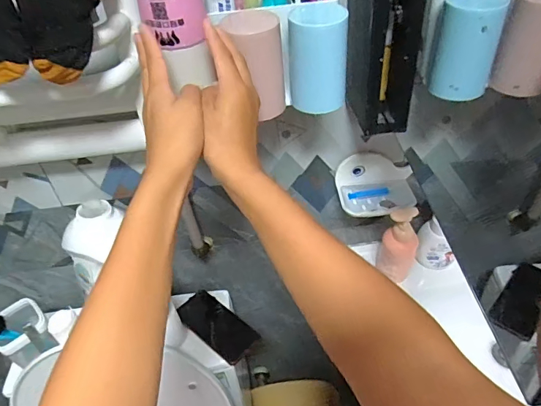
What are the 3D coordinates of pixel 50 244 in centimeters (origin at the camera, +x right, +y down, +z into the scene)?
(-39.3, 7.4, 75.1)

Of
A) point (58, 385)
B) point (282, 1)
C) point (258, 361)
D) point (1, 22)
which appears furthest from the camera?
point (258, 361)

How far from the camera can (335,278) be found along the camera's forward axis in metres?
0.32

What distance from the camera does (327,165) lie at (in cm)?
70.8

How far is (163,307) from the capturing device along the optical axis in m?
0.33

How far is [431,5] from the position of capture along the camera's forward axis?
0.50m

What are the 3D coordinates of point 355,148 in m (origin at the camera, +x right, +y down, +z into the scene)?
(0.142, -0.091, 0.695)

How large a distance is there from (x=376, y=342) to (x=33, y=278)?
743 mm

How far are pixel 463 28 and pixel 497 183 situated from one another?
0.36 meters

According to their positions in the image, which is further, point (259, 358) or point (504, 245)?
point (259, 358)

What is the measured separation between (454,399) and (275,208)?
185 mm

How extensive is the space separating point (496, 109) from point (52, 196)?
0.72m

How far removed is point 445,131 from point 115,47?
50.3 centimetres

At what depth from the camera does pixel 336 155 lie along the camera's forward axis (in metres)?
0.70

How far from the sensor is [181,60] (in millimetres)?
456

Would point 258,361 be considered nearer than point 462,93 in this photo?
No

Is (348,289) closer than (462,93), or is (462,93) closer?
(348,289)

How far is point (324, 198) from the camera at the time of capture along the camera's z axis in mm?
744

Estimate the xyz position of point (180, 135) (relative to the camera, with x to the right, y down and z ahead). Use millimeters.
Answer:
(-76, -57, 352)

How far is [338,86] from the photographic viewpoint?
49.6 centimetres

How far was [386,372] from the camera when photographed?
28.0cm

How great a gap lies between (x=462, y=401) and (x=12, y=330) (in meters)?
0.69

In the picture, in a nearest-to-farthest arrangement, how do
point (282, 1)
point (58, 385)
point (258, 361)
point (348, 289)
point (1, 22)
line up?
point (58, 385)
point (348, 289)
point (1, 22)
point (282, 1)
point (258, 361)
